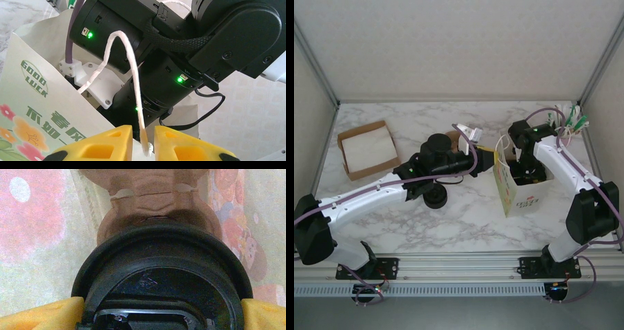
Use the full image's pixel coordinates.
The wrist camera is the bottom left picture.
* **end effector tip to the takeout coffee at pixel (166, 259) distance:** 1.2 in.
